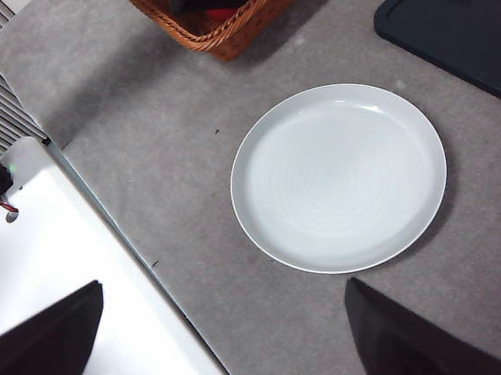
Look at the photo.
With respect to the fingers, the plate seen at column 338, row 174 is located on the right.
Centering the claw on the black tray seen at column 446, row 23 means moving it 21cm right and 9cm up.
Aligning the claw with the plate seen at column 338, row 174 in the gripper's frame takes 10cm right and 4cm down.
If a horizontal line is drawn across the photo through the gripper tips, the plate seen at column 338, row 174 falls above it.
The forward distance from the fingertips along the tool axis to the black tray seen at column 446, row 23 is 31cm.
